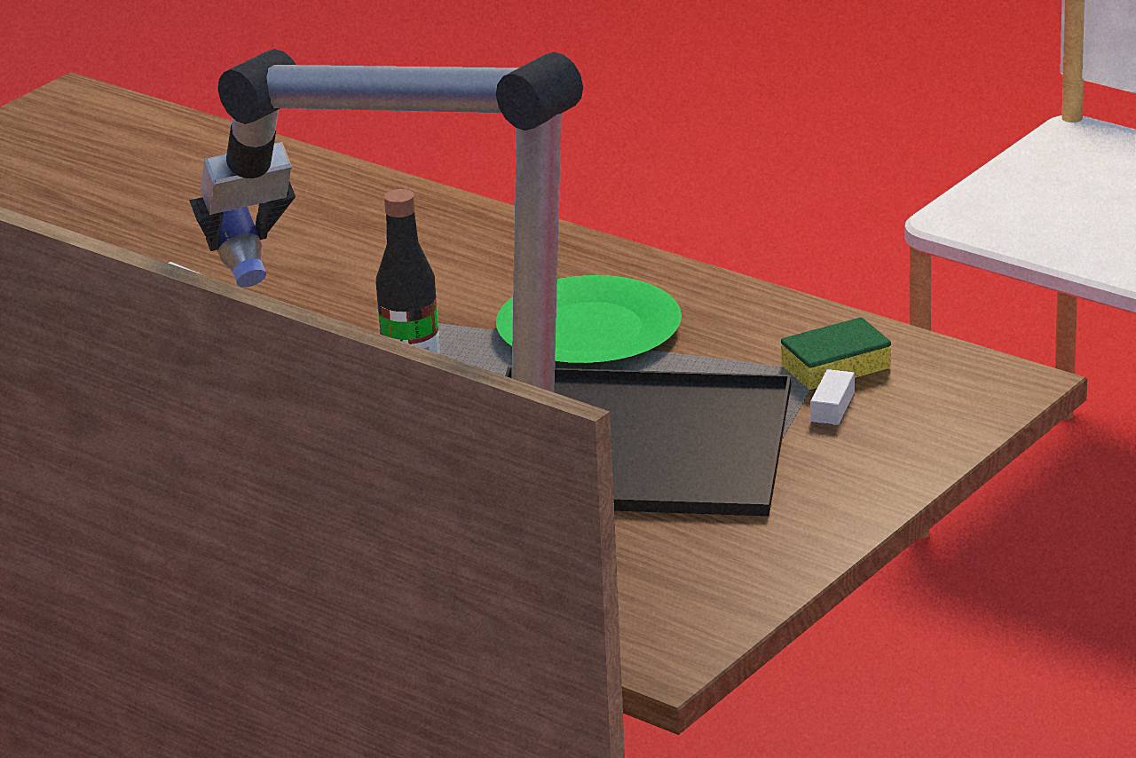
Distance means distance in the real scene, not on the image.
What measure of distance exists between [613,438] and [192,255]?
652 mm

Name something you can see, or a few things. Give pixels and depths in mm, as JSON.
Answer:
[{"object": "sponge", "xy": [836, 351], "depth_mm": 3603}]

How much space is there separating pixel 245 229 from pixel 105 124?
0.92 meters

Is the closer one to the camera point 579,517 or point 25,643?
point 579,517

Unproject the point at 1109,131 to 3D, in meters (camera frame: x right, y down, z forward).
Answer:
(0.723, -0.330, 4.678)

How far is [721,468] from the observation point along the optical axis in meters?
3.47

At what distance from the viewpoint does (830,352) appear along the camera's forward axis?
141.82 inches

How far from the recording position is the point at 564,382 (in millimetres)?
3634

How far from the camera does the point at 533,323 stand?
10.338 ft

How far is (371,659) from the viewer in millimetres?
3165

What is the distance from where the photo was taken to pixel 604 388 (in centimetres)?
361.9

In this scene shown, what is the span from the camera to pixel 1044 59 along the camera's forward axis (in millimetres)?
6009

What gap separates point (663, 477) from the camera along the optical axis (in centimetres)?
345.7

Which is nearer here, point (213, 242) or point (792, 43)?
point (213, 242)

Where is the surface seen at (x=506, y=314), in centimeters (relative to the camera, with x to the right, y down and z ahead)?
(-6.6, -6.9, 374.8)

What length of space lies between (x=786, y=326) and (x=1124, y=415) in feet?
4.37

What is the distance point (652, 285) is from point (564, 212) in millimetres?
1795

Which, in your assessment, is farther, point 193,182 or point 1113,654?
point 1113,654
